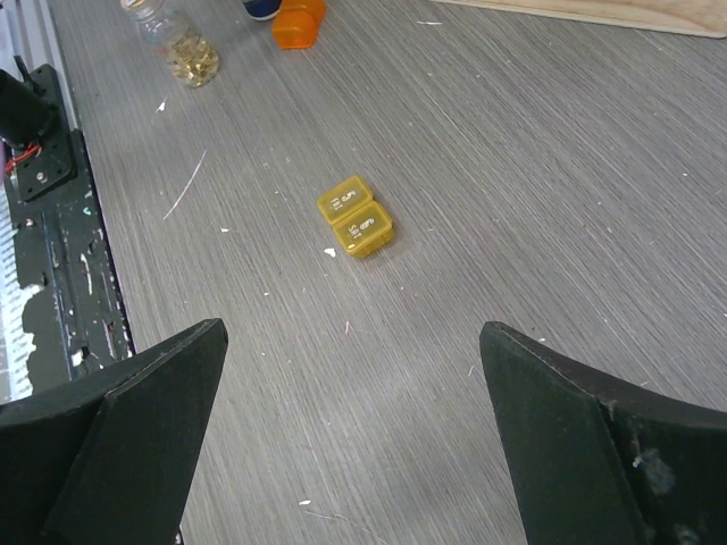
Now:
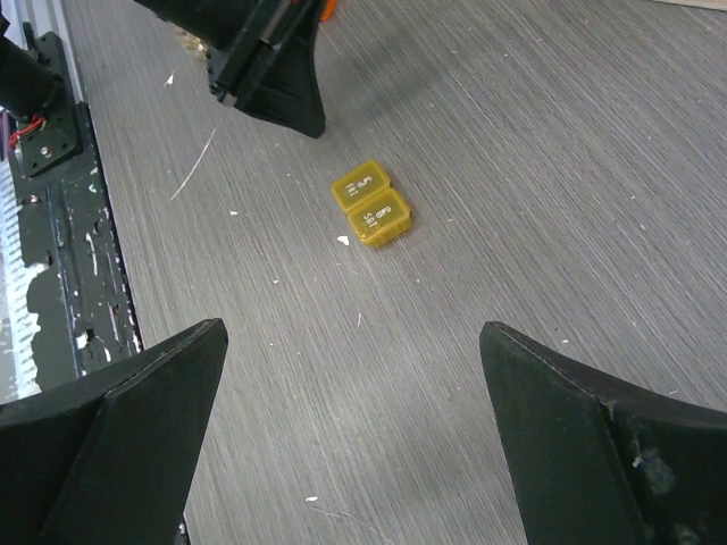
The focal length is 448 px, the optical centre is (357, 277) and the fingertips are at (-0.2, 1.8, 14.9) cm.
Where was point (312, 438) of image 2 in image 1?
[304, 443]
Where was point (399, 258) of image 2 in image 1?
[383, 267]
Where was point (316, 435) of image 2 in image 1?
[308, 440]
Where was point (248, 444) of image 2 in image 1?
[241, 452]
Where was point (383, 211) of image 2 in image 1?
[367, 223]
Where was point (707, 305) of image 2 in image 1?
[671, 301]
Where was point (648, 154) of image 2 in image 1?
[611, 163]
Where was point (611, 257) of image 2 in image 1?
[582, 259]
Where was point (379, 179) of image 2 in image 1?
[362, 193]
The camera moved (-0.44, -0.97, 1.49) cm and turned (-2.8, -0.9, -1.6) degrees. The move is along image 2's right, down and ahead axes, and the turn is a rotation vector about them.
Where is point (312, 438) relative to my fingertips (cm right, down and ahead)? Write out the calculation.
Same point in image 1: (304, 443)
Lens distortion: small
Corrected for the turn = (304, 443) rotated by (2.8, 0.9, 1.6) degrees = (308, 417)
Disparity in y = 417 − 438 = -21 px
Pixels from centre = 417 − 277 = 140 px
Depth = (focal length × move down − pixels from centre × move ahead) / disparity = (448 × (-0.97) − 140 × 1.49) / (-21) = (-434.56 − 208.6) / (-21) = -643.16 / (-21) = 30.6 cm
Right of the camera = (x − centre x) × depth / focal length = (312 − 357) × 30.6 / 448 = -3.1 cm
Down from the camera = (y − centre y) × depth / focal length = (438 − 277) × 30.6 / 448 = 11.0 cm
From the fingertips = (right, down, depth) − fingertips = (-3.1, 11.0, 30.6) − (-0.2, 1.8, 14.9) = (-2.9, 9.2, 15.7) cm
Between the fingers? no
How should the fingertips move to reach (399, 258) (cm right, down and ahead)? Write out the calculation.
Same point in image 1: (383, 267)
Lens distortion: small
Corrected for the turn = (383, 267) rotated by (2.8, 0.9, 1.6) degrees = (391, 246)
Disparity in y = 246 − 258 = -12 px
Pixels from centre = 246 − 277 = -31 px
Depth = (focal length × move down − pixels from centre × move ahead) / disparity = (448 × (-0.97) − (-31) × 1.49) / (-12) = (-434.56 − (-46.19)) / (-12) = -388.37 / (-12) = 32.4 cm
Right of the camera = (x − centre x) × depth / focal length = (399 − 357) × 32.4 / 448 = 3.0 cm
Down from the camera = (y − centre y) × depth / focal length = (258 − 277) × 32.4 / 448 = -1.4 cm
From the fingertips = (right, down, depth) − fingertips = (3.0, -1.4, 32.4) − (-0.2, 1.8, 14.9) = (3.2, -3.2, 17.5) cm
Between the fingers? no
